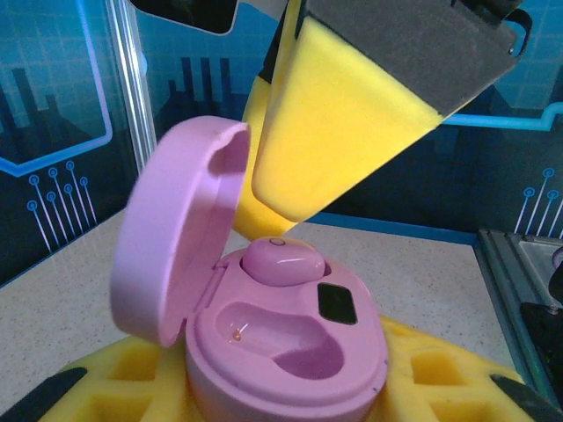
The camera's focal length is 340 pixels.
* **the pink earbud at 281,260 long side (centimetres):** 2.1
* **the pink earbud at 281,260 depth (centimetres):** 8.1
* **real distance the charging case at 290,352 to the pink earbud at 281,260 (centimetres):** 2.2
